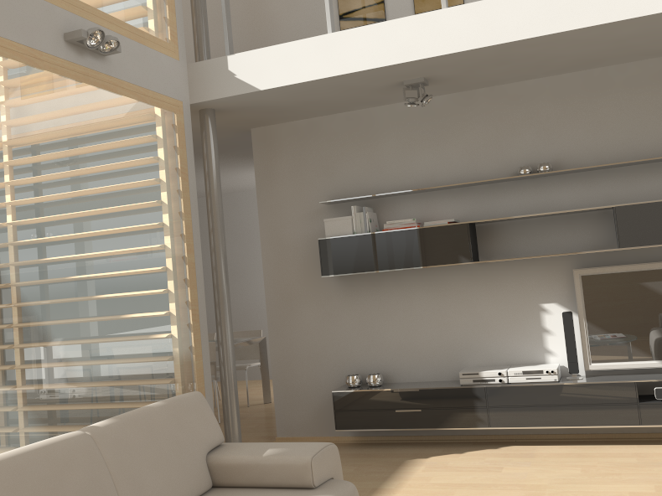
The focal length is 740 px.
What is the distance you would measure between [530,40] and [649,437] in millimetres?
2908

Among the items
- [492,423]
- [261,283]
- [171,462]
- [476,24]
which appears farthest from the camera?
[261,283]

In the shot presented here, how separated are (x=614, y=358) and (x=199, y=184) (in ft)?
19.3

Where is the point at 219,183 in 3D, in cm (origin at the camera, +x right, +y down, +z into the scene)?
(-84, -48, 558)

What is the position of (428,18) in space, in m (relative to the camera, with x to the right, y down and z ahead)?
(0.64, -1.49, 4.79)

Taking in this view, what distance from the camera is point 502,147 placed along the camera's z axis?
5705 mm

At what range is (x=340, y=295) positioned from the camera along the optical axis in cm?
616

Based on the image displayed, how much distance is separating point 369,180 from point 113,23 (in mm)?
2387

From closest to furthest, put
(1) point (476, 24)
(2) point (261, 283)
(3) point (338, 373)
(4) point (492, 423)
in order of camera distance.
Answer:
1. (1) point (476, 24)
2. (4) point (492, 423)
3. (3) point (338, 373)
4. (2) point (261, 283)

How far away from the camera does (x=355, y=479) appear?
196 inches

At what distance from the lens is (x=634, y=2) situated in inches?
172

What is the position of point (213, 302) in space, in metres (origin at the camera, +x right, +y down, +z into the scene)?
(-1.72, 0.80, 10.87)

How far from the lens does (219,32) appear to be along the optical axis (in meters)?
6.57

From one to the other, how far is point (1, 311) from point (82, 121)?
4.11ft

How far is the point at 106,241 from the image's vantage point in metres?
4.35

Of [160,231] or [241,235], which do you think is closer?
[160,231]

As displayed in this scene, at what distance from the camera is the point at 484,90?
18.9 feet

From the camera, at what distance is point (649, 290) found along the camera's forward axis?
17.3 ft

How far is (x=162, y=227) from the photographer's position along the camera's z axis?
16.1 feet

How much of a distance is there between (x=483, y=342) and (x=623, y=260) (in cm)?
119

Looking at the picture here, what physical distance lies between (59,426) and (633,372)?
3.88m

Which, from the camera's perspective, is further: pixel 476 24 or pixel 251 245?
pixel 251 245

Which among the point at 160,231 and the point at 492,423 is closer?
the point at 160,231
